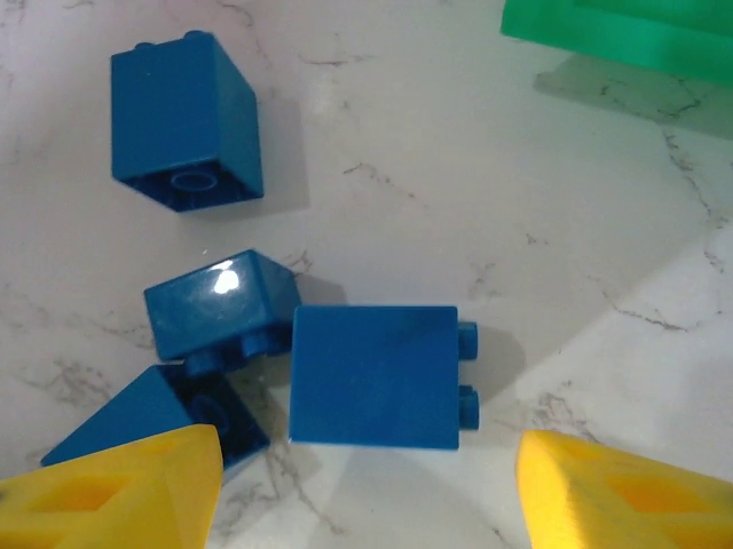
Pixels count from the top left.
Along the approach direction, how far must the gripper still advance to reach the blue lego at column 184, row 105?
~5.9 cm.
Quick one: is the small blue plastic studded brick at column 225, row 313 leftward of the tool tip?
Yes.
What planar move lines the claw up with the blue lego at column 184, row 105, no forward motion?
5.0 cm to the left / 6.4 cm up.
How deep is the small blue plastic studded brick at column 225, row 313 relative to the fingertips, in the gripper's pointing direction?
~2.6 cm.
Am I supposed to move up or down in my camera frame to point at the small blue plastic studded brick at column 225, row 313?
Up.
